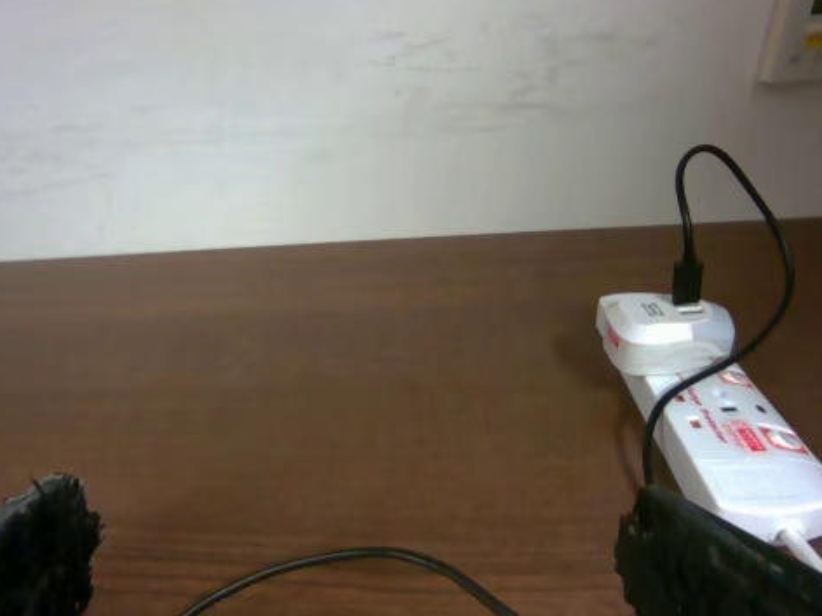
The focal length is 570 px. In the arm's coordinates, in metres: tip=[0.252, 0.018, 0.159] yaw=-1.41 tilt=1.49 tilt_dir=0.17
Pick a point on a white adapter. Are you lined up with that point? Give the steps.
White adapter: at (660, 329)
Where the gripper would land if lowered straight down: below the picture
Gap right in the picture ≈ 0.184 m
Gap up in the picture ≈ 0.251 m
Picture right, in the arm's axes = (cos(yaw), sin(yaw)) = (cos(-1.41), sin(-1.41)) = (0.160, -0.987)
Picture up, in the arm's axes = (-sin(yaw), cos(yaw)) = (0.987, 0.160)
Move = gap right · picture right + gap up · picture up = 0.184 · (0.160, -0.987) + 0.251 · (0.987, 0.160) = (0.277, -0.141) m
Target = tip + move = (0.252, 0.018) + (0.277, -0.141) = (0.529, -0.123) m
Distance to move = √(0.277² + (-0.141)²) = 0.311 m
Lined up (within 0.02 m)? 0.311 ≥ 0.02, so no
